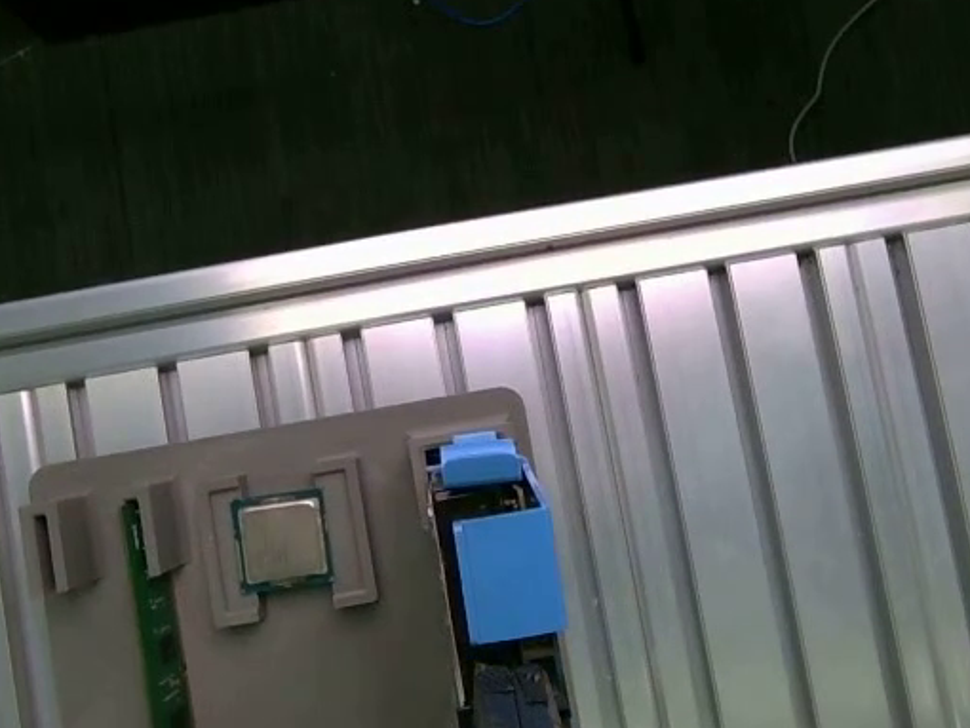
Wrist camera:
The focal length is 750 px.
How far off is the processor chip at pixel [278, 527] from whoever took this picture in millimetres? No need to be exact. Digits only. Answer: 292
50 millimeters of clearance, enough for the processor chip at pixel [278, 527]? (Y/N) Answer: Y
